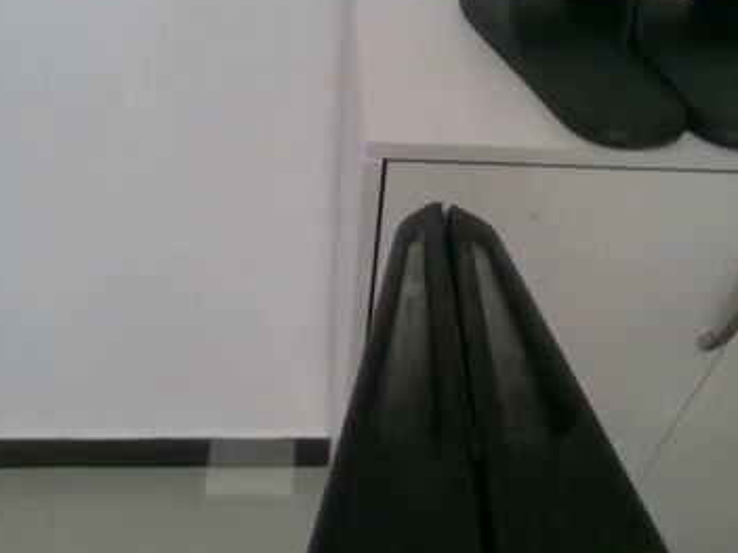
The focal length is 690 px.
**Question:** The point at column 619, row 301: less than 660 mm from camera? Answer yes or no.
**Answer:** Yes.

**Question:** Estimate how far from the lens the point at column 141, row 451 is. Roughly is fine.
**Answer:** About 873 mm.

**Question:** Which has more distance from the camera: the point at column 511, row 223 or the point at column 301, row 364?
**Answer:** The point at column 301, row 364.

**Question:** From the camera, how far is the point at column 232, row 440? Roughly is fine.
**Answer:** About 878 mm.

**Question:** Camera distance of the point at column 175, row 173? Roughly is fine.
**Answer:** About 600 mm.

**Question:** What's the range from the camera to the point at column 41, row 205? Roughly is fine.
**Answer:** About 617 mm.

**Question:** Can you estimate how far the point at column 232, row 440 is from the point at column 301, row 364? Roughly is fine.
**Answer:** About 171 mm.

